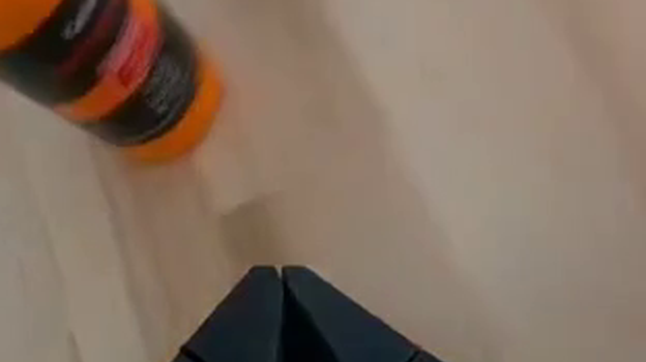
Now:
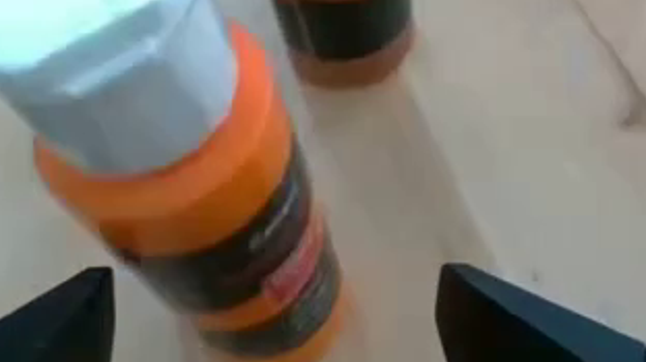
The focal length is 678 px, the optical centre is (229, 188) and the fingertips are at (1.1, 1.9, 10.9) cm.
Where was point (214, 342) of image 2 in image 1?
[101, 135]
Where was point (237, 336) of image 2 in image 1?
[105, 122]
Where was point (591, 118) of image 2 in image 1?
out of view
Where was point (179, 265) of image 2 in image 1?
[14, 63]
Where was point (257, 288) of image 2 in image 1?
[96, 75]
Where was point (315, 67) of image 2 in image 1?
out of view
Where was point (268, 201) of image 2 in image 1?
out of view
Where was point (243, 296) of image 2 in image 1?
[88, 84]
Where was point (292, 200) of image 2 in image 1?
out of view
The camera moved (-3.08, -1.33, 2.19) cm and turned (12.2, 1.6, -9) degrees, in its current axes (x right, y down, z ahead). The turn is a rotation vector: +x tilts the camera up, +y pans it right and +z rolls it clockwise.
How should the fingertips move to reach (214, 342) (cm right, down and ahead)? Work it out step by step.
In image 1: (101, 135)
Lens distortion: small
Corrected for the turn = (101, 135) rotated by (-12.2, -1.6, 9) degrees = (79, 258)
Shift in x = 79 − 214 = -135 px
Pixels from centre = 79 − 229 = -150 px
Depth = (focal length × move right − pixels from centre × move ahead) ÷ shift = (678 × (-3.08) − (-150) × 2.19) ÷ (-135) = (-2088.24 − (-328.5)) ÷ (-135) = -1759.74 ÷ (-135) = 13.0 cm
Right of the camera = (x − centre x) × depth ÷ focal length = (214 − 229) × 13.0 ÷ 678 = -0.3 cm
Down from the camera = (y − centre y) × depth ÷ focal length = (342 − 188) × 13.0 ÷ 678 = 3.0 cm
Offset = (right, down, depth) − fingertips = (-0.3, 3.0, 13.0) − (1.1, 1.9, 10.9) = (-1.4, 1.1, 2.1) cm
If I closed now, would that point be between the fingertips? no
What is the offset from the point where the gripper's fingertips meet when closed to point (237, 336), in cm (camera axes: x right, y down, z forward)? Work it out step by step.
In image 1: (105, 122)
Lens distortion: small
Corrected for the turn = (105, 122) rotated by (-12.2, -1.6, 9) degrees = (86, 246)
Shift in x = 86 − 237 = -151 px
Pixels from centre = 86 − 229 = -143 px
Depth = (focal length × move right − pixels from centre × move ahead) ÷ shift = (678 × (-3.08) − (-143) × 2.19) ÷ (-151) = (-2088.24 − (-313.17)) ÷ (-151) = -1775.07 ÷ (-151) = 11.8 cm
Right of the camera = (x − centre x) × depth ÷ focal length = (237 − 229) × 11.8 ÷ 678 = 0.1 cm
Down from the camera = (y − centre y) × depth ÷ focal length = (336 − 188) × 11.8 ÷ 678 = 2.6 cm
Offset = (right, down, depth) − fingertips = (0.1, 2.6, 11.8) − (1.1, 1.9, 10.9) = (-1.0, 0.7, 0.9) cm
If I closed now, would that point be between the fingertips? maybe
